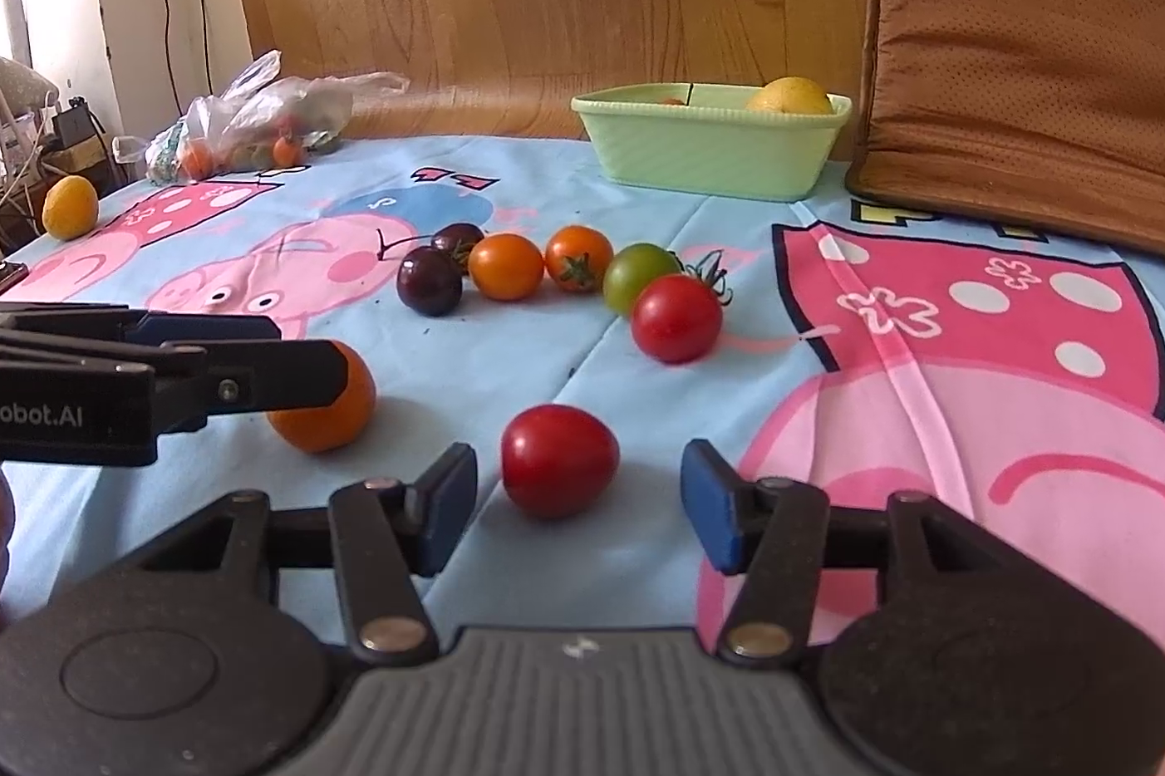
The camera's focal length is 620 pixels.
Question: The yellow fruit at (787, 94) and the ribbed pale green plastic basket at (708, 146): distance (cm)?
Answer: It's about 10.2 centimetres.

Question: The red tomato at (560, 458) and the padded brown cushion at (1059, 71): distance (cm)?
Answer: It's about 46.9 centimetres.

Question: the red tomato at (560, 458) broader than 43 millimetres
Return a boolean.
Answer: False

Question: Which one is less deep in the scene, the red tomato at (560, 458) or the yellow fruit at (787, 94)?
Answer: The nearer one is the red tomato.

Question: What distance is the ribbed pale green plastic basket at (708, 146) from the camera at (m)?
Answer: Somewhere near 0.340 metres.

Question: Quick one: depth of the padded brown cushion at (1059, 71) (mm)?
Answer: Somewhere near 336 millimetres.

